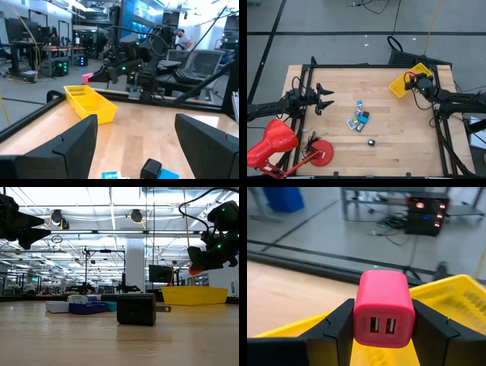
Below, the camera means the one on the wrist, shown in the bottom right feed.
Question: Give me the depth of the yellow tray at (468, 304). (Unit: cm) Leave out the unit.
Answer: 22.8

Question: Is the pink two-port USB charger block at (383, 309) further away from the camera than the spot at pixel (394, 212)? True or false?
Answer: False.

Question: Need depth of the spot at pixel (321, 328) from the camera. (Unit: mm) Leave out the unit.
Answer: 65

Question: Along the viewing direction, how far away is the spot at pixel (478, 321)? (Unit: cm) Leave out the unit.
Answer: 21.7

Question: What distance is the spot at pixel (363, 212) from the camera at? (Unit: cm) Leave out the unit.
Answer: 302.3

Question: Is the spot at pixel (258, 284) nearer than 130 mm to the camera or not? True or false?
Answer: False.

